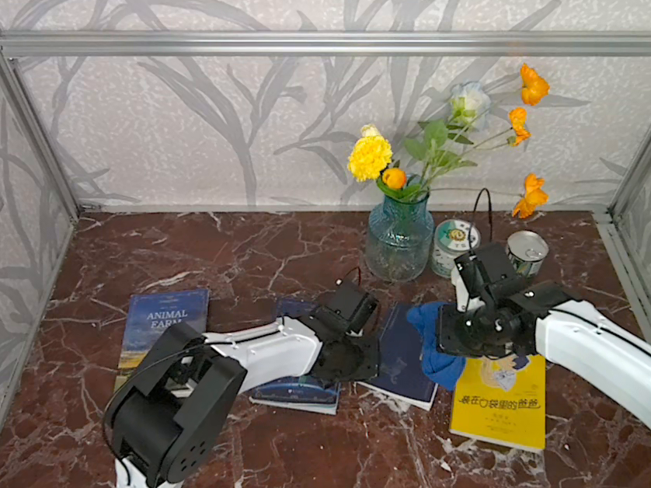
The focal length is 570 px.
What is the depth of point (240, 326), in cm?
105.5
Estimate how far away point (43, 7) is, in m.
0.935
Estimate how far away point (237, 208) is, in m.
1.253
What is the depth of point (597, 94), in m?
1.071
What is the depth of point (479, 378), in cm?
96.0
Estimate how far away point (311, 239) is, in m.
1.189
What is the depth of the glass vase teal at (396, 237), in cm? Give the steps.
Edge pixels: (363, 237), (430, 237)
True size ≈ 12.1 cm
Size in the image = 430 - 363 = 67 px
Distance from the camera = focal length · true size / size in the image = 570 · 12.1 / 67 = 102.9 cm
